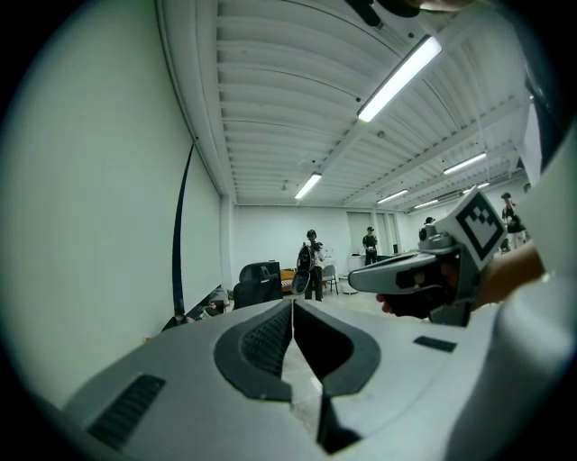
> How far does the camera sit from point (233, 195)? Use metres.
3.503 m
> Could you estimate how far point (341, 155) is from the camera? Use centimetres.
215.6 cm
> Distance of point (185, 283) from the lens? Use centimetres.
114.8 cm
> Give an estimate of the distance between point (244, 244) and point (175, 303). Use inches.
113.4 in
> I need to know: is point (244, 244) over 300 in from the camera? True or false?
false
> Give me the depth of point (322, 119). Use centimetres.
160.0 cm
